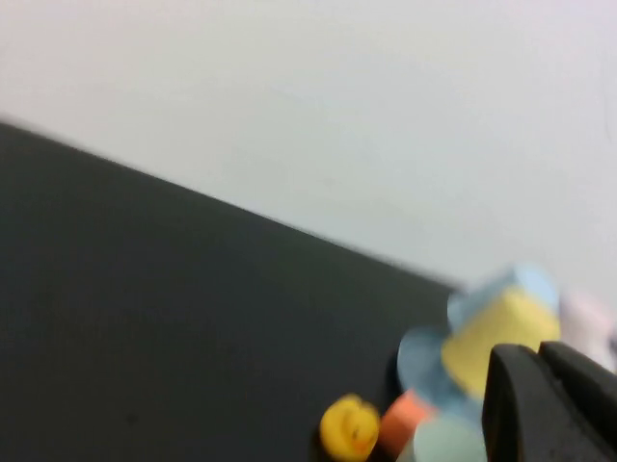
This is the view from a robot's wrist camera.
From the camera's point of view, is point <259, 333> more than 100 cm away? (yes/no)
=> No
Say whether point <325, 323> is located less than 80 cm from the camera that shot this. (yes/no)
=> Yes
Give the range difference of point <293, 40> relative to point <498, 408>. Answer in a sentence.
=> Taking point <498, 408> as the reference, point <293, 40> is farther away by 52 cm.
